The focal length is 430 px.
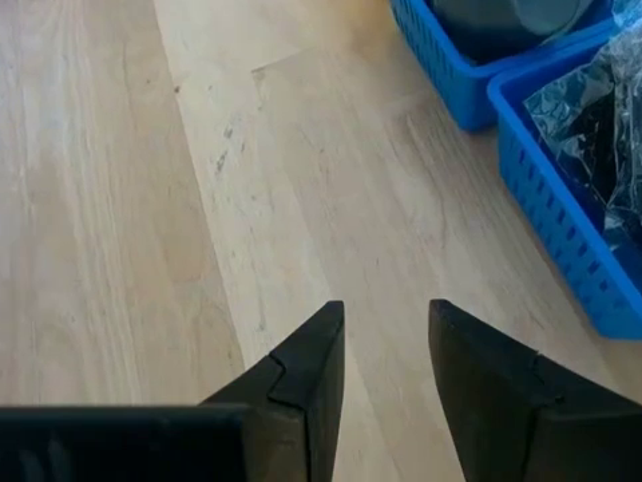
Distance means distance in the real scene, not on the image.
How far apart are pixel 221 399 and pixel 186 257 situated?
16.7 cm

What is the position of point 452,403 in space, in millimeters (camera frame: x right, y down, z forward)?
(27, 33, 86)

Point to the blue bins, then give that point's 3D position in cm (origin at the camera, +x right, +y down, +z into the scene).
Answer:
[582, 214], at (8.5, -0.8, 13.5)

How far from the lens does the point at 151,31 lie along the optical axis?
11.32 inches

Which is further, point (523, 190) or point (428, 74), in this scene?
point (428, 74)

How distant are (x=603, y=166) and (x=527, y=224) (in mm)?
51

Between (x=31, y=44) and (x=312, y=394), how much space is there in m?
0.344

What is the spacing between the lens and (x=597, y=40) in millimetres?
159

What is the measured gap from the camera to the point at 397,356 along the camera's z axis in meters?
0.184

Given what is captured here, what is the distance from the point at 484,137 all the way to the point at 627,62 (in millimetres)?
80

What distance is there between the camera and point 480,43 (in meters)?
0.167

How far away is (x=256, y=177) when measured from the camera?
0.230 metres

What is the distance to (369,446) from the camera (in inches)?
6.76

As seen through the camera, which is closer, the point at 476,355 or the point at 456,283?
the point at 476,355

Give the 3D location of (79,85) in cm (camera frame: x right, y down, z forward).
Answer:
(-15.1, -9.8, 27.8)

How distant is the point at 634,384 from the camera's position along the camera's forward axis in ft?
0.538

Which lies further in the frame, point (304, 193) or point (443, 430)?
point (304, 193)

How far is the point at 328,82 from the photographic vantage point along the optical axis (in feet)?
0.814
